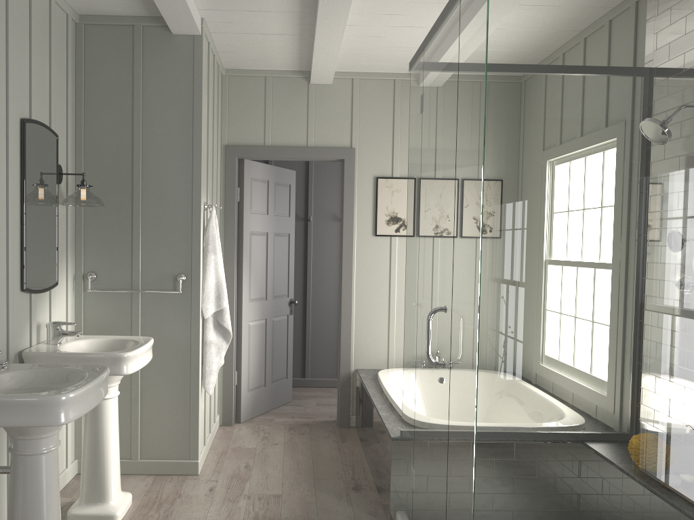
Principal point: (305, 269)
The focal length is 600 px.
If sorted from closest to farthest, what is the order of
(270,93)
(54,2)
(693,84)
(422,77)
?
(693,84)
(422,77)
(54,2)
(270,93)

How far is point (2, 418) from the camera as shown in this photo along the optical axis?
2.06 meters

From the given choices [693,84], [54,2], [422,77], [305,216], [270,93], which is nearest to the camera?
[693,84]

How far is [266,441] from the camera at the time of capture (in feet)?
14.3

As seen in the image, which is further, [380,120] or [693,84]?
[380,120]

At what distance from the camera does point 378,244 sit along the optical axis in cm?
470

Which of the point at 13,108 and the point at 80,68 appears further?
the point at 80,68

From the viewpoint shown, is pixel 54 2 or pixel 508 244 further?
pixel 54 2

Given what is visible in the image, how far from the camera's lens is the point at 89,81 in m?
3.60

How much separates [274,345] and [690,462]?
3633 millimetres

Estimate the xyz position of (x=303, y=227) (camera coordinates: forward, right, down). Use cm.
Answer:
(599, -2, -42)

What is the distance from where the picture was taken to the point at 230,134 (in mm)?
4646

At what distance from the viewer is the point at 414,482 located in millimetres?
2731

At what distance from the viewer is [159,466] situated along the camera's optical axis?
3.69 metres

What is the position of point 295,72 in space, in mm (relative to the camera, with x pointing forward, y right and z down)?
(4618, -70, -1522)

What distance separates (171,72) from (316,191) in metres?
2.57

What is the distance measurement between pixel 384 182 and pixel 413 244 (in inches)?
75.5

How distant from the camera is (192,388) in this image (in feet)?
12.1

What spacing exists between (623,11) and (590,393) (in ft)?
3.81

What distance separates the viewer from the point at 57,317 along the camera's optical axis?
11.1 ft

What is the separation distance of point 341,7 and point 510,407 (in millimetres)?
2259

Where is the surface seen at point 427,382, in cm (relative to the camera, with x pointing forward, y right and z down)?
(249, 51, 47)

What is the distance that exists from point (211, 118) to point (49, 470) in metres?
2.54
